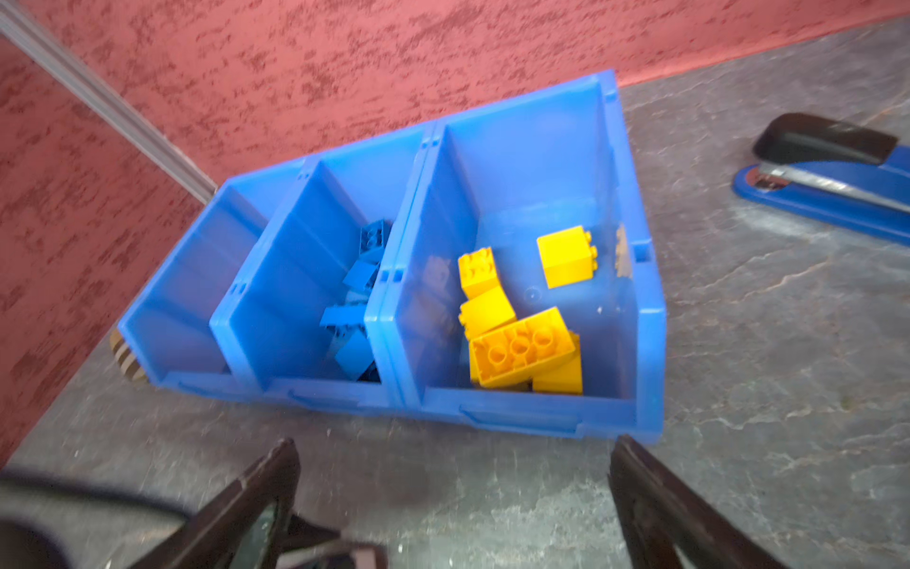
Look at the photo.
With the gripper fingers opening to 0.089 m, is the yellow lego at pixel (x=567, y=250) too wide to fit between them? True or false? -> false
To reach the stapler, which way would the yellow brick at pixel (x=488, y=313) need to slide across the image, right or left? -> right
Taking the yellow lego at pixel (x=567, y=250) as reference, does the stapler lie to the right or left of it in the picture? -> right
